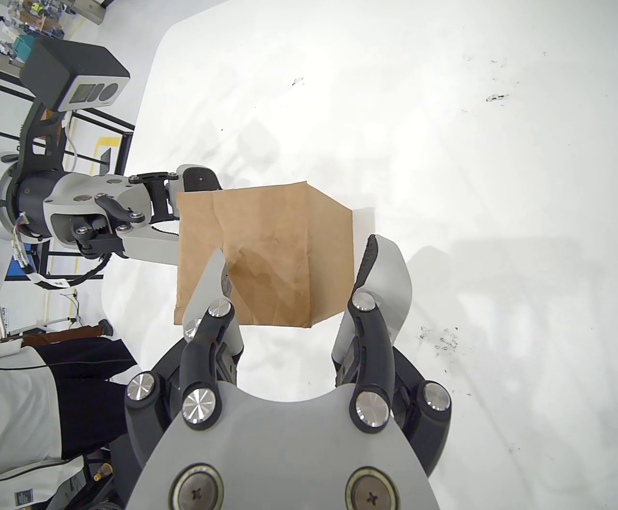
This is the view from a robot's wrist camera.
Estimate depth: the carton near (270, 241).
About 120 mm
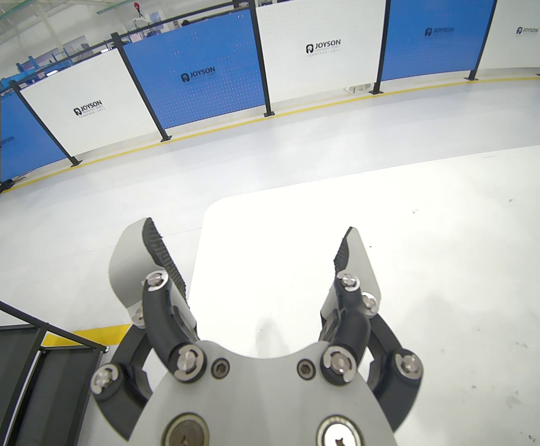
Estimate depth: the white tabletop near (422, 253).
About 285 mm
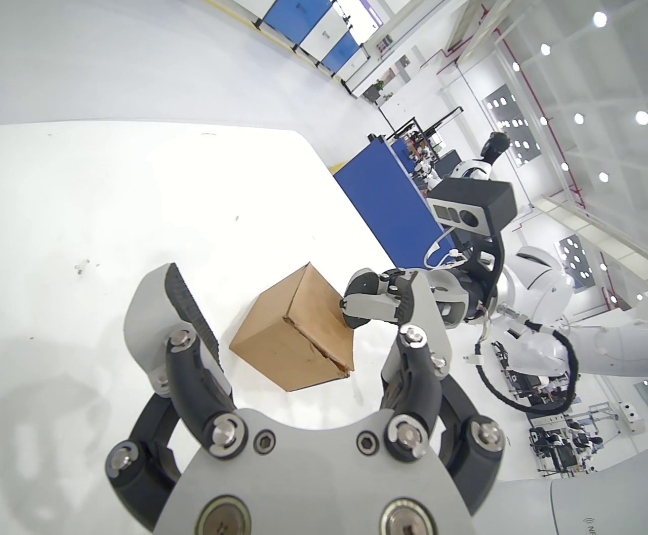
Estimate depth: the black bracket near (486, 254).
About 242 mm
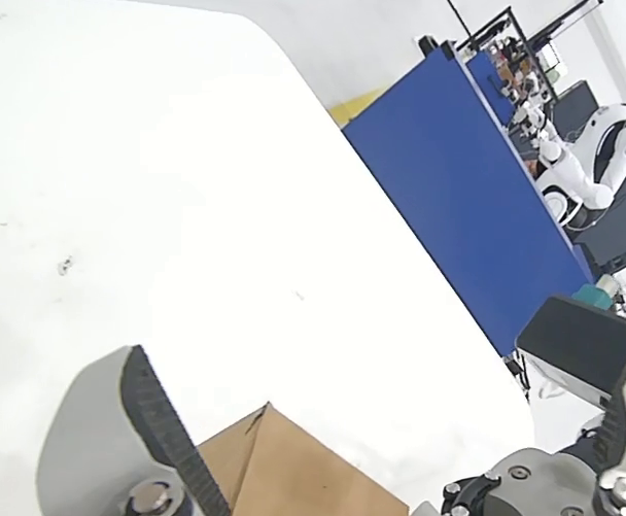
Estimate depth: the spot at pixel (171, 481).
About 80 mm
